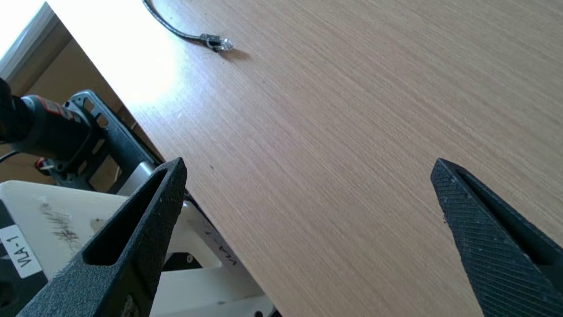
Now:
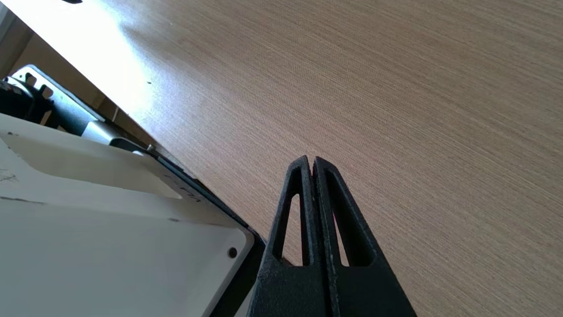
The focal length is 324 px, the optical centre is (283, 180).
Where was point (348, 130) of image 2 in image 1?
[386, 268]
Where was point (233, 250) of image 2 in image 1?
[258, 313]
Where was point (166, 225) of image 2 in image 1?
[215, 309]
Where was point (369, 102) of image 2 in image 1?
[408, 248]
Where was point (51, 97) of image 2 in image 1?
[105, 126]
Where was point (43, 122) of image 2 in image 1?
[95, 150]
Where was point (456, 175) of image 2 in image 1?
out of view
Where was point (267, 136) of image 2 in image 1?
[314, 252]
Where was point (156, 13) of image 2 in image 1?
[225, 102]
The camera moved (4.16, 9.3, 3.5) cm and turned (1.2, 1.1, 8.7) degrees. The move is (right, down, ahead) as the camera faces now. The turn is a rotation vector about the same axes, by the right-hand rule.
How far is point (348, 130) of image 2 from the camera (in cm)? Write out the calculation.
Match in image 1: (386, 268)
Lens distortion: small
Corrected for the turn = (386, 268) rotated by (-1.2, -1.1, -8.7) degrees = (392, 259)
Parallax in y = 259 - 130 = 129 px
Pixels from centre = 259 - 180 = 79 px
Depth = (focal length × move down - pixels from centre × move ahead) / parallax = (324 × 9.3 - 79 × 3.5) / 129 = (3013.2 - 276.5) / 129 = 2736.7 / 129 = 21.2 cm
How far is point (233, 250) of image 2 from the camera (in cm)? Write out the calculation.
Match in image 1: (258, 313)
Lens distortion: small
Corrected for the turn = (258, 313) rotated by (-1.2, -1.1, -8.7) degrees = (273, 324)
Parallax in y = 324 - 250 = 74 px
Pixels from centre = 324 - 180 = 144 px
Depth = (focal length × move down - pixels from centre × move ahead) / parallax = (324 × 9.3 - 144 × 3.5) / 74 = (3013.2 - 504) / 74 = 2509.2 / 74 = 33.9 cm
